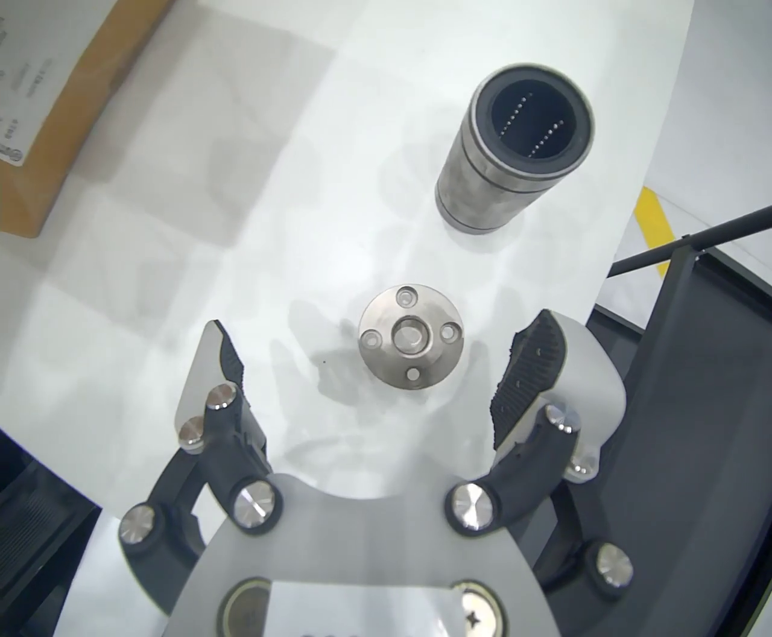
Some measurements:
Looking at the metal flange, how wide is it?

5.6 centimetres

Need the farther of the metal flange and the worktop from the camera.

The worktop

